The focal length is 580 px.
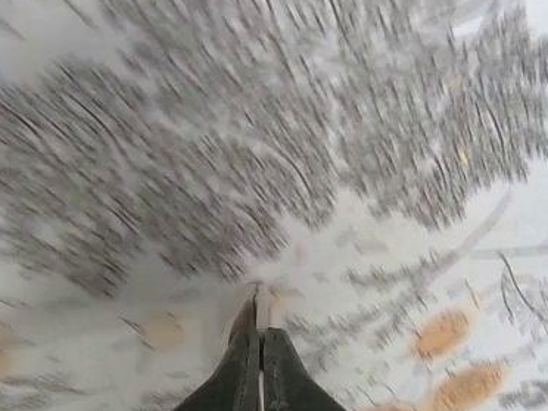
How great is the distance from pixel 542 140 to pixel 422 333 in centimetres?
7.1

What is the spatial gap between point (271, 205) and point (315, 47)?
0.039 metres

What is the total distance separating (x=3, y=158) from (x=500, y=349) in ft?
0.566

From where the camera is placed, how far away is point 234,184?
0.139 meters

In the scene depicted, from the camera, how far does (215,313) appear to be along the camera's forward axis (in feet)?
0.525

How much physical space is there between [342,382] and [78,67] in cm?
13.1

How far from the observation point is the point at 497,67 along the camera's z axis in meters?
0.139

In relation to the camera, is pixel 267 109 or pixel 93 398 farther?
pixel 93 398

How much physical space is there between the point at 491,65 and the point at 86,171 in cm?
9.5

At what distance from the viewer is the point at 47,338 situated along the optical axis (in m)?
0.150

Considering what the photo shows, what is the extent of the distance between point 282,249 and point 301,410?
0.068m

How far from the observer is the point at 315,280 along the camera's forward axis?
16.3cm

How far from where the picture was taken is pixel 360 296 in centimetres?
17.1

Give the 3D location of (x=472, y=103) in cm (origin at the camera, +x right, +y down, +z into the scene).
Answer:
(4.8, -2.4, 14.3)

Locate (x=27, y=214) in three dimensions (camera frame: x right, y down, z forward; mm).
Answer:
(-55, 2, 129)

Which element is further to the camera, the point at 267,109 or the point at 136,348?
the point at 136,348

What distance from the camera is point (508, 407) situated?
229 millimetres

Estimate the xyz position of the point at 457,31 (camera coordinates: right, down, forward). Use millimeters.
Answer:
(40, -38, 132)

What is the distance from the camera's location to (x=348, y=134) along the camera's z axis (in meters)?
0.139

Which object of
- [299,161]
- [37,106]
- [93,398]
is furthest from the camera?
[93,398]

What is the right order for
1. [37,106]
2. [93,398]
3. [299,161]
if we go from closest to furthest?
1. [37,106]
2. [299,161]
3. [93,398]

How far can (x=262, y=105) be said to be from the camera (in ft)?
0.425

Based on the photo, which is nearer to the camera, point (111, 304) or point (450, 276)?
point (111, 304)
